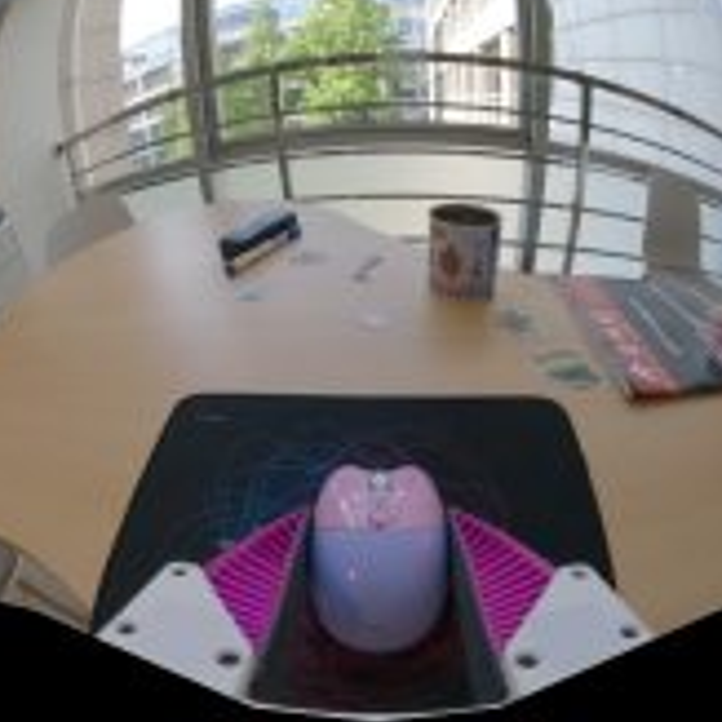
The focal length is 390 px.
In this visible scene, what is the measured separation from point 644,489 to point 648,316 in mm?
238

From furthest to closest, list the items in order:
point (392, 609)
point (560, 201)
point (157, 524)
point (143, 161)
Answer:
point (143, 161), point (560, 201), point (157, 524), point (392, 609)

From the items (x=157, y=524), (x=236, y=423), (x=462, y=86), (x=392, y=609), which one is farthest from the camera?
(x=462, y=86)

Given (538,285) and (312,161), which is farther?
(312,161)

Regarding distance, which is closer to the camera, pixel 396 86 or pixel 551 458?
pixel 551 458

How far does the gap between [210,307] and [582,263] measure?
1.796 meters

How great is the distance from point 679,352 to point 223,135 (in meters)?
1.877

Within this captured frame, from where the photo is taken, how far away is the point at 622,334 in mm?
317

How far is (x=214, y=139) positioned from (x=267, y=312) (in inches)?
64.03

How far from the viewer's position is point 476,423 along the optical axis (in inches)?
10.08

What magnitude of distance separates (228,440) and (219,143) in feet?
5.836

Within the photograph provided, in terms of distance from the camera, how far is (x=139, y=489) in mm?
225

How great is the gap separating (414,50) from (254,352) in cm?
150.7

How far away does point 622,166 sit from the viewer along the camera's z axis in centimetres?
130.6

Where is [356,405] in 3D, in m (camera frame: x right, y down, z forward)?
(-0.003, 0.032, 0.278)

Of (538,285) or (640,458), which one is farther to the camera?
(538,285)

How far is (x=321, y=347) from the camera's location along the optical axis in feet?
1.109

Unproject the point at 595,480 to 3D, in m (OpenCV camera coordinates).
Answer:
(0.152, 0.077, 0.210)

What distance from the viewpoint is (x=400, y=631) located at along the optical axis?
0.124 meters

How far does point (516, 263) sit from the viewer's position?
5.725 feet

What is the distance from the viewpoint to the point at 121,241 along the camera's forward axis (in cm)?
69.9

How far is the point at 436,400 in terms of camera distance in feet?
0.902

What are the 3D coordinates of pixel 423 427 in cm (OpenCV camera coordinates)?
(4.2, 4.5, 25.7)
